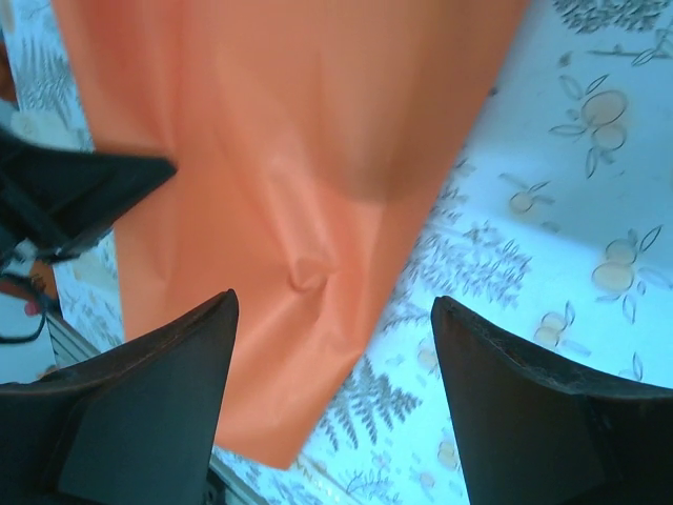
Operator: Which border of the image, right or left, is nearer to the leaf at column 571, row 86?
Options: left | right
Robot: right
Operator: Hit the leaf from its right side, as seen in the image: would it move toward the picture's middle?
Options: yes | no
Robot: yes
